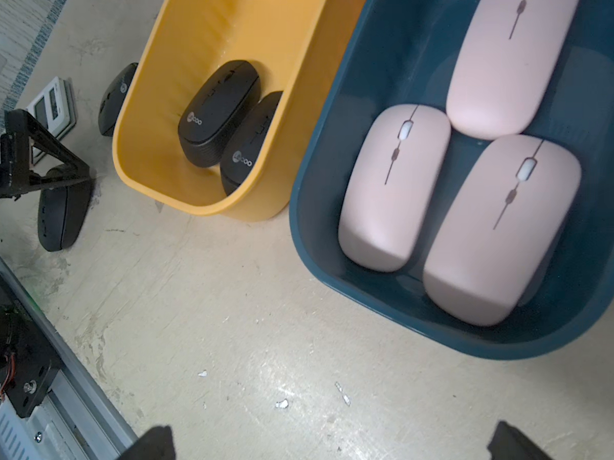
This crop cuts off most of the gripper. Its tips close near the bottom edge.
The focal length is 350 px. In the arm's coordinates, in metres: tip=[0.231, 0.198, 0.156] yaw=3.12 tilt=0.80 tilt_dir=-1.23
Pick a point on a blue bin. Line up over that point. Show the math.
Blue bin: pixel (530, 349)
Going straight down, the gripper lands at: (409, 403)
Offset right in the image ≈ 0.063 m
Offset up in the image ≈ 0.028 m
Image right, in the arm's axes = (cos(yaw), sin(yaw)) = (cos(3.12), sin(3.12)) = (-1.000, 0.022)
Image up, in the arm's axes = (-sin(yaw), cos(yaw)) = (-0.022, -1.000)
Move = offset right × image right + offset up × image up = 0.063 × (-1.000, 0.022) + 0.028 × (-0.022, -1.000) = (-0.064, -0.027) m
Goal = tip + move = (0.231, 0.198) + (-0.064, -0.027) = (0.167, 0.171) m
Length of the move = √((-0.064)² + (-0.027)²) = 0.069 m
Lined up before moving (within 0.02 m)? 0.069 ≥ 0.02, so no
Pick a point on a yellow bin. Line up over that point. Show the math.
Yellow bin: pixel (228, 19)
Going straight down, the gripper lands at: (409, 403)
Offset right in the image ≈ -0.153 m
Offset up in the image ≈ 0.327 m
Image right, in the arm's axes = (cos(yaw), sin(yaw)) = (cos(3.12), sin(3.12)) = (-1.000, 0.022)
Image up, in the arm's axes = (-sin(yaw), cos(yaw)) = (-0.022, -1.000)
Move = offset right × image right + offset up × image up = -0.153 × (-1.000, 0.022) + 0.327 × (-0.022, -1.000) = (0.146, -0.330) m
Goal = tip + move = (0.231, 0.198) + (0.146, -0.330) = (0.377, -0.132) m
Length of the move = √(0.146² + (-0.330)²) = 0.361 m
Lined up before moving (within 0.02 m)? 0.361 ≥ 0.02, so no
